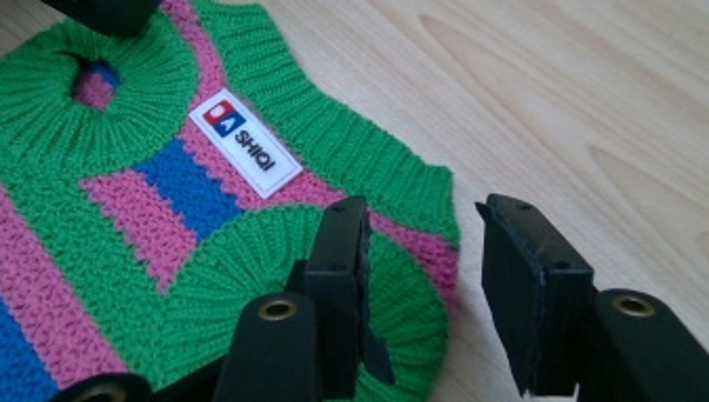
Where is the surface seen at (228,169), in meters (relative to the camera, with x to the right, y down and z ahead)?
(-0.036, -0.009, 0.133)

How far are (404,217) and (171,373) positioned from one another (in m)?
0.064

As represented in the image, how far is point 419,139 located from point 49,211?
10.7 cm

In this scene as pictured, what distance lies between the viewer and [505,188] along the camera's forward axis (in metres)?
0.135

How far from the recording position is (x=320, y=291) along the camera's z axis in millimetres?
69

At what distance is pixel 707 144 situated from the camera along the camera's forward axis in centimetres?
13.7

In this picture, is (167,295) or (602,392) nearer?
(602,392)

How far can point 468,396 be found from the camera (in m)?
0.112

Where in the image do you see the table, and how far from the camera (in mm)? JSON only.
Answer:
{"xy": [628, 106], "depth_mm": 145}

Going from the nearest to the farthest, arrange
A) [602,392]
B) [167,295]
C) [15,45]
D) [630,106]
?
[602,392] < [167,295] < [630,106] < [15,45]

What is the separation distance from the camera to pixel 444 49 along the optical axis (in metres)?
0.159

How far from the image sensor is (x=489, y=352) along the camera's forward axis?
11.6 centimetres

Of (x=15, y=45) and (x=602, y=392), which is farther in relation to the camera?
(x=15, y=45)

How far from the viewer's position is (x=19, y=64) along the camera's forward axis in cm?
15.1

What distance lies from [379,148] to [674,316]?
9.0cm

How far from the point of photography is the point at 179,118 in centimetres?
14.2

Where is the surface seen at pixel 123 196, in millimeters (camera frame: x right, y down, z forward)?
(-64, -1, 132)

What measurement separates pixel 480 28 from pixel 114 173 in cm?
13.0
